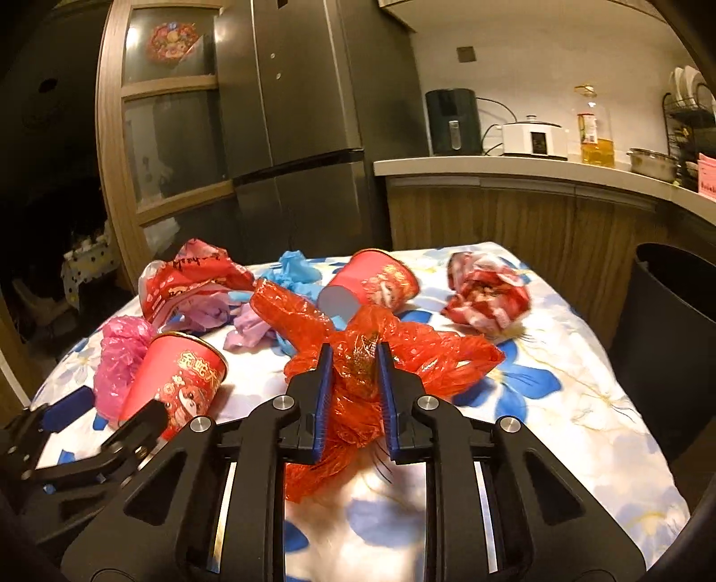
What's the z-distance of the spot at pixel (340, 179) from the camera? Tell me briefly.
811 millimetres or so.

From the camera's viewpoint, is the spot at pixel (428, 276) closer in than the spot at pixel (503, 393)?
no

distance from camera to the spot at pixel (180, 175)? Tell me briefly.
Somewhere near 1029 millimetres.

Which of these is closer to the viewer: the spot at pixel (409, 216) or the spot at pixel (478, 180)? Tell me briefly.
That would be the spot at pixel (478, 180).

How far back from the lens is the spot at pixel (379, 74)? Tell me briefly.
Approximately 797 millimetres.

